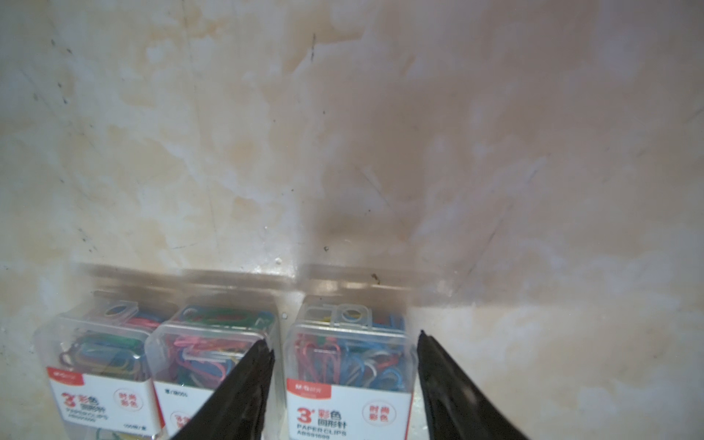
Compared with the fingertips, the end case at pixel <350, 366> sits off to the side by two millimetres right.
